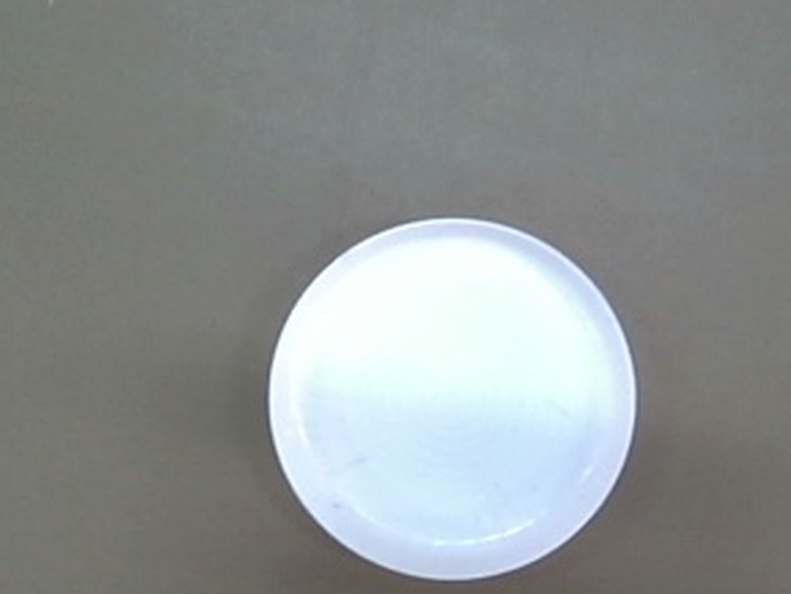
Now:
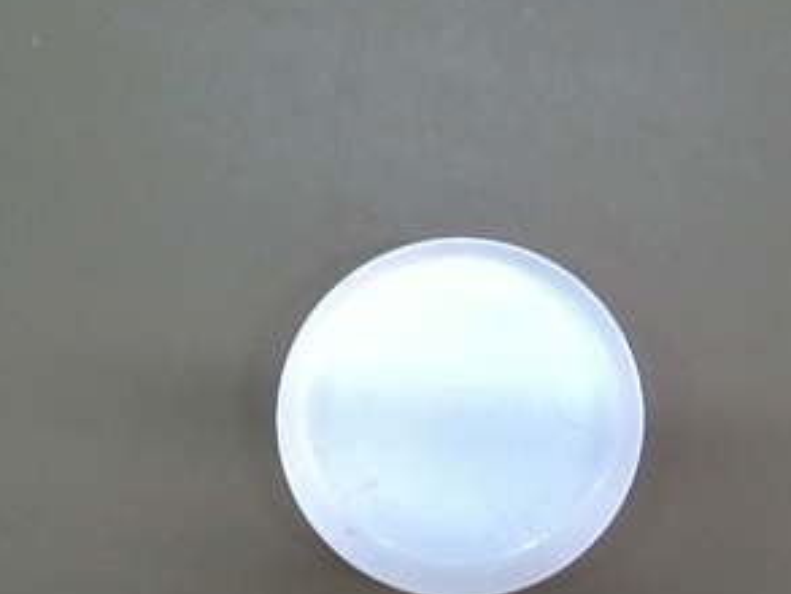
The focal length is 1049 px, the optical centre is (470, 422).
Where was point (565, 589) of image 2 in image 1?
[549, 576]
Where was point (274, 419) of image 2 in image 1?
[266, 390]
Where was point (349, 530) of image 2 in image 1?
[336, 505]
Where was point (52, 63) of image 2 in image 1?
[66, 24]
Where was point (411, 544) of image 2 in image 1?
[398, 522]
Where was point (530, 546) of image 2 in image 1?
[516, 531]
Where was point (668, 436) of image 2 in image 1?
[659, 427]
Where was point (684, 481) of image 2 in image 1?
[673, 474]
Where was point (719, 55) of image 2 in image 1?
[729, 50]
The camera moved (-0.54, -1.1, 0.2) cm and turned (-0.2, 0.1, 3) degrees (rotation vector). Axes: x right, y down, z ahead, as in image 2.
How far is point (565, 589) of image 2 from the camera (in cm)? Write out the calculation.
In image 1: (549, 576)
Lens distortion: small
With the camera's turn undone = (549, 576) rotated by (0.2, -0.1, -3) degrees = (555, 568)
Disparity in y = 568 - 589 = -21 px
Pixels from centre = 568 - 422 = 146 px
Depth = (focal length * move down - pixels from centre * move ahead) / disparity = (1049 * (-1.1) - 146 * 0.2) / (-21) = (-1153.9 - 29.2) / (-21) = -1183.1 / (-21) = 56.3 cm
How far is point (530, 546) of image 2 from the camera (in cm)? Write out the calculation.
In image 1: (516, 531)
Lens distortion: small
With the camera's turn undone = (516, 531) rotated by (0.2, -0.1, -3) degrees = (520, 525)
Disparity in y = 525 - 546 = -21 px
Pixels from centre = 525 - 422 = 103 px
Depth = (focal length * move down - pixels from centre * move ahead) / disparity = (1049 * (-1.1) - 103 * 0.2) / (-21) = (-1153.9 - 20.6) / (-21) = -1174.5 / (-21) = 55.9 cm
